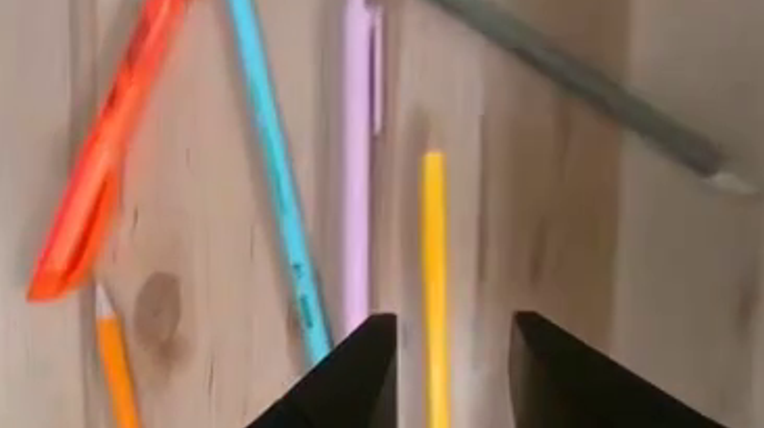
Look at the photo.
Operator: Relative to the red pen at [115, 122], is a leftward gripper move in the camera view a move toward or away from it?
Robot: Toward
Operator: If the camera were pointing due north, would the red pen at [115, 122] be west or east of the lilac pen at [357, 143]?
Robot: West
